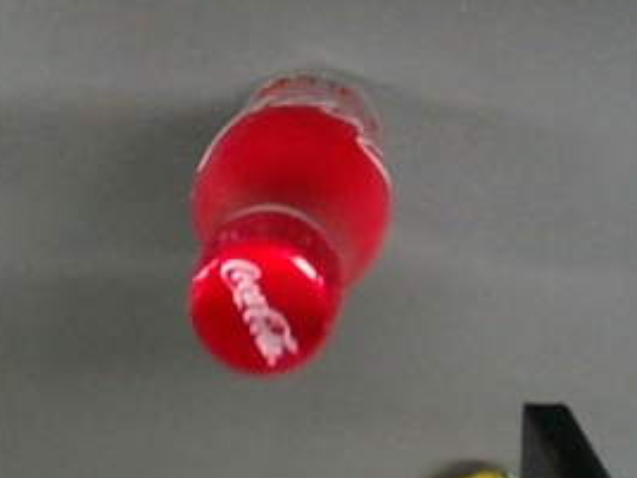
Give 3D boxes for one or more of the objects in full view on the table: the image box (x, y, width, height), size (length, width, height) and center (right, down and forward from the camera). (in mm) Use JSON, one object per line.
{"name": "red bottle", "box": [190, 74, 200, 302], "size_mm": [44, 44, 185], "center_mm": [-3, -22, 250]}

